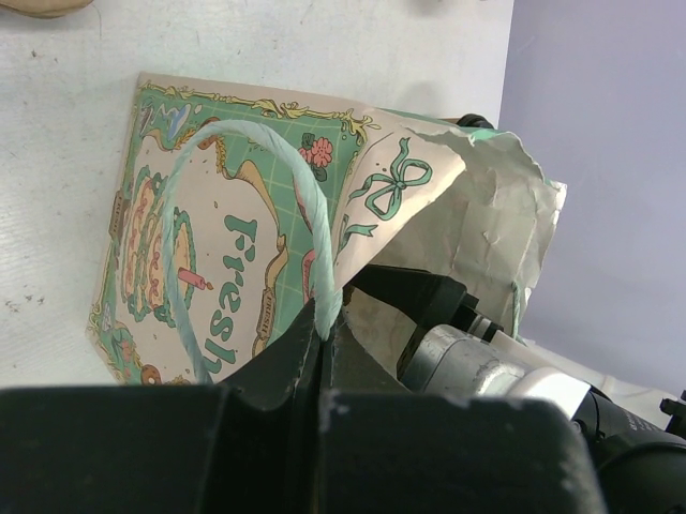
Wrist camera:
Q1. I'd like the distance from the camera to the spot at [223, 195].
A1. 19.8 centimeters

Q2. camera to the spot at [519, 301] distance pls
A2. 22.5 centimeters

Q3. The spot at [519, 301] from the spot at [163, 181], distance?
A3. 21.0 centimeters

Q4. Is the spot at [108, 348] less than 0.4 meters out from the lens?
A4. yes

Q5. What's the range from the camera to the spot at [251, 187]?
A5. 18.5 centimeters

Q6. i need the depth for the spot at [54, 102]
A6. 27.0 centimeters

